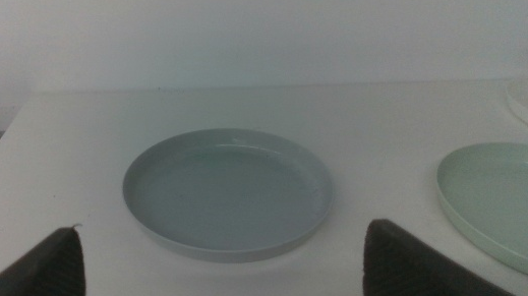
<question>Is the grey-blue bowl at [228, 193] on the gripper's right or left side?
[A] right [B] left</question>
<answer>[A]</answer>
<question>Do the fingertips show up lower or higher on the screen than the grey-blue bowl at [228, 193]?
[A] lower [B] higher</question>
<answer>[A]</answer>
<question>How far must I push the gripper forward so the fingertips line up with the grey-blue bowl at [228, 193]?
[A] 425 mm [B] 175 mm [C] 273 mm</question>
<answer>[C]</answer>
